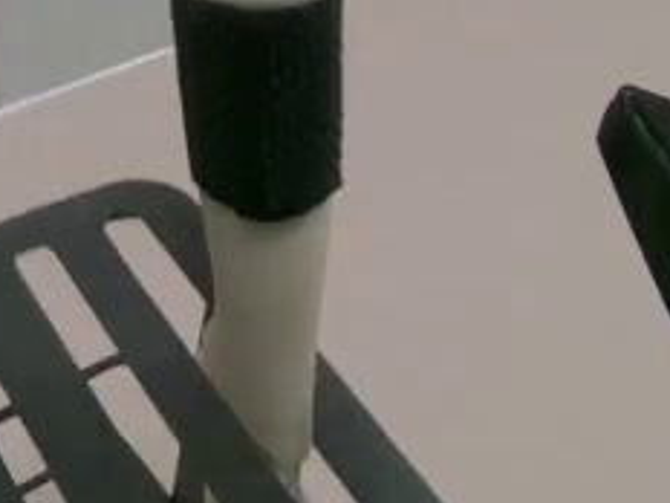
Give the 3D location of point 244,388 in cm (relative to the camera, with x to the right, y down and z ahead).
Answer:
(-1.3, 1.9, 13.2)

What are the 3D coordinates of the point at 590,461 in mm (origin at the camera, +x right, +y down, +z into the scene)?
(103, 86, 418)

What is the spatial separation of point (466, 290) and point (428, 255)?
0.083 feet

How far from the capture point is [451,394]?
43.3cm

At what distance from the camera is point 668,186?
0.116 metres

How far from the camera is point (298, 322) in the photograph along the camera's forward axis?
127mm

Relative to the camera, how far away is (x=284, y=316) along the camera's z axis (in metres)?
0.125

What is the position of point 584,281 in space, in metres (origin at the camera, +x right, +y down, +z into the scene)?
(0.119, 0.014, 0.487)

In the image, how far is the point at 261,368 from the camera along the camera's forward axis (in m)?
0.130

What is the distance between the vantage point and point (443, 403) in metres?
0.428

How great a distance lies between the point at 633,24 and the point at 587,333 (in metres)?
0.261

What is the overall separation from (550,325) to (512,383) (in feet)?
0.135

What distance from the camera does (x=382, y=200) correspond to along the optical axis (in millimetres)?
500

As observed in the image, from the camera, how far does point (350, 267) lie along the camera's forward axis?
475mm

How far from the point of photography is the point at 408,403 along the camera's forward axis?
1.394 feet
